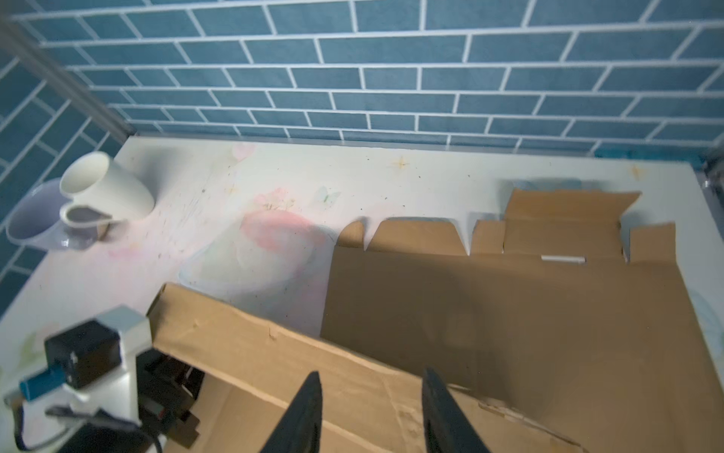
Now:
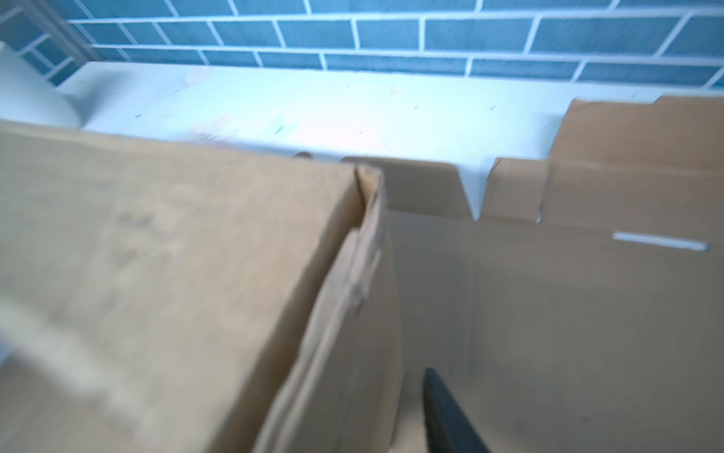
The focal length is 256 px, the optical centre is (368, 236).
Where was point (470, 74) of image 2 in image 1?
[449, 144]
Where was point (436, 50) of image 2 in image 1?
[426, 131]
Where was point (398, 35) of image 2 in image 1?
[399, 122]
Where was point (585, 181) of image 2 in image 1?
[525, 228]
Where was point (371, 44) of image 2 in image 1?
[379, 127]
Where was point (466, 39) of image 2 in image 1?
[446, 125]
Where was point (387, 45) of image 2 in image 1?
[391, 127]
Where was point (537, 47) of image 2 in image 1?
[492, 131]
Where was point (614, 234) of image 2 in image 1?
[541, 257]
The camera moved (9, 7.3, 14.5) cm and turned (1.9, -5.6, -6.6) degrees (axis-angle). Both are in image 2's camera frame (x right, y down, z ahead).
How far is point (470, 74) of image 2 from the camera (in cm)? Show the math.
In image 1: (449, 144)
Lens distortion: small, but non-square pixels can throw off triangulation
Depth ≈ 34.7 cm
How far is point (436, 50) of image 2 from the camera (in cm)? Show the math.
In image 1: (426, 131)
Lens distortion: small, but non-square pixels can throw off triangulation
Depth ≈ 33.7 cm
